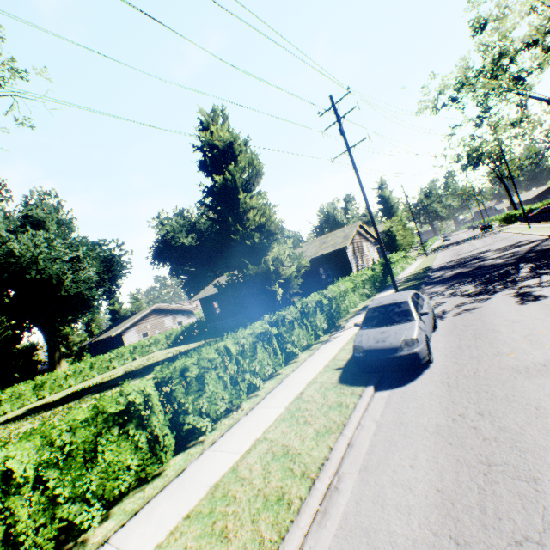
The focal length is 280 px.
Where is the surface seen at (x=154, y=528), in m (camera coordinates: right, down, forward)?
(-1.95, 4.09, 4.45)

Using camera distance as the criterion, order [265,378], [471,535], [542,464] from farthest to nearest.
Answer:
[265,378], [542,464], [471,535]

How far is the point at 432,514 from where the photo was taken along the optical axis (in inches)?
131

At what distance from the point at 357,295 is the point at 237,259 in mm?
10530

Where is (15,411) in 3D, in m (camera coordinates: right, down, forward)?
(-21.05, 11.07, 22.34)

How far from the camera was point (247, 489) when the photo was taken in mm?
4633

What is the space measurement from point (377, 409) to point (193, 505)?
156 inches

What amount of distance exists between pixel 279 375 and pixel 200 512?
5.93 metres

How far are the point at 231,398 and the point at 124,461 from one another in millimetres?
3339

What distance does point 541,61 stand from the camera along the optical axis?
26.6m

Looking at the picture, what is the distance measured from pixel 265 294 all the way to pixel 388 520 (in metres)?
20.9

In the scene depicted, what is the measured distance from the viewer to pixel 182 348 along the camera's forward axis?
28.1 meters

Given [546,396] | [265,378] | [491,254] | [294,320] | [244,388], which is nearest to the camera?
[546,396]

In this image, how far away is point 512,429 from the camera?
166 inches

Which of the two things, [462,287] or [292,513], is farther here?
[462,287]

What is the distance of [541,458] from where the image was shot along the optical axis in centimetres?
359

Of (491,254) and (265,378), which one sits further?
(491,254)

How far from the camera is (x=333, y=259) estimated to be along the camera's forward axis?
24.8 metres

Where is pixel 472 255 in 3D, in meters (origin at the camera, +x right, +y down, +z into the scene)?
(19.33, -1.90, 26.95)

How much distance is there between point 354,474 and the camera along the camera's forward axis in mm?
4352

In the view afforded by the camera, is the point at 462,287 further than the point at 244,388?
Yes

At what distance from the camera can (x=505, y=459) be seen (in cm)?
375

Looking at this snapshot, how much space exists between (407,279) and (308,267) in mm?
8733
